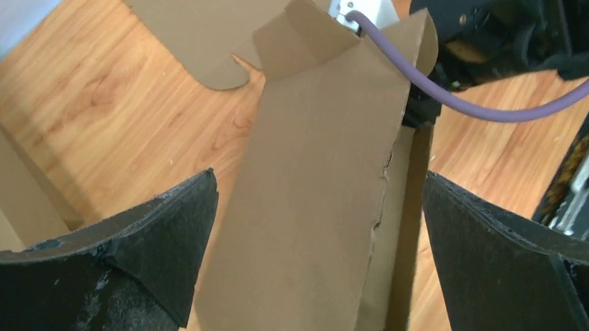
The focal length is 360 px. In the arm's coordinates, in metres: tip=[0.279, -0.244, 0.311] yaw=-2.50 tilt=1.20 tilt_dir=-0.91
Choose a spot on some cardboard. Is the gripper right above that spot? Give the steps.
Cardboard: at (310, 265)
Spot straight below the gripper: (325, 204)
Error right in the image: about -0.009 m
Error up in the image: about -0.039 m
Image right, in the arm's axes = (cos(yaw), sin(yaw)) = (cos(-2.50), sin(-2.50)) = (-0.801, -0.598)
Image up, in the arm's axes = (-sin(yaw), cos(yaw)) = (0.598, -0.801)
Move = error right * image right + error up * image up = -0.009 * (-0.801, -0.598) + (-0.039) * (0.598, -0.801) = (-0.016, 0.037) m
New position = tip + move = (0.279, -0.244) + (-0.016, 0.037) = (0.263, -0.207) m
Distance to move = sqrt((-0.016)^2 + 0.037^2) = 0.040 m
Lined up (within 0.02 m)? 0.040 >= 0.02, so no
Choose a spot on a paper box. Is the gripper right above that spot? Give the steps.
Paper box: at (15, 199)
Spot straight below the gripper: (325, 204)
Error right in the image: about -0.305 m
Error up in the image: about 0.014 m
Image right, in the arm's axes = (cos(yaw), sin(yaw)) = (cos(-2.50), sin(-2.50)) = (-0.801, -0.598)
Image up, in the arm's axes = (-sin(yaw), cos(yaw)) = (0.598, -0.801)
Move = error right * image right + error up * image up = -0.305 * (-0.801, -0.598) + 0.014 * (0.598, -0.801) = (0.253, 0.171) m
New position = tip + move = (0.279, -0.244) + (0.253, 0.171) = (0.532, -0.073) m
Distance to move = sqrt(0.253^2 + 0.171^2) = 0.305 m
Lined up (within 0.02 m)? 0.305 >= 0.02, so no
